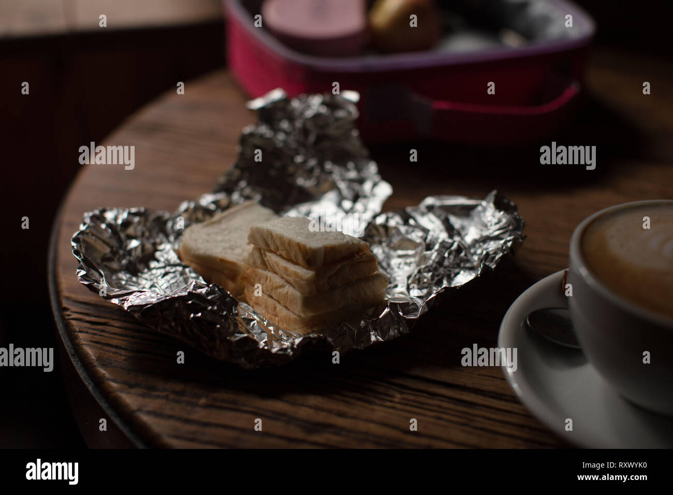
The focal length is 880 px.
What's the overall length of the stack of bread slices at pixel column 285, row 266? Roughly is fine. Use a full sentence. The length of the stack of bread slices at pixel column 285, row 266 is about 13 cm.
